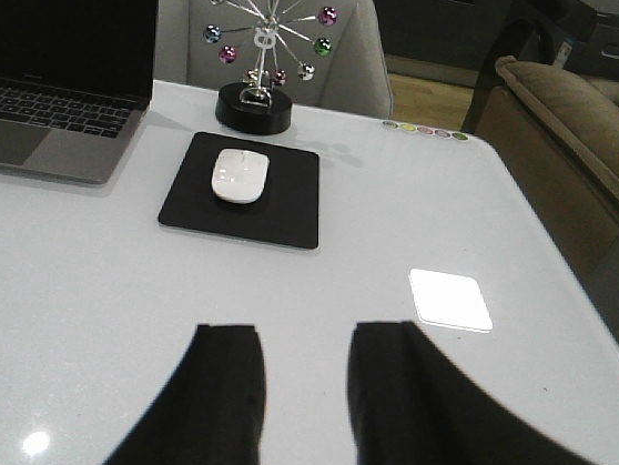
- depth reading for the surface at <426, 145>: 81.1 cm
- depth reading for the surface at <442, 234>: 62.7 cm
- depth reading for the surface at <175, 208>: 56.1 cm
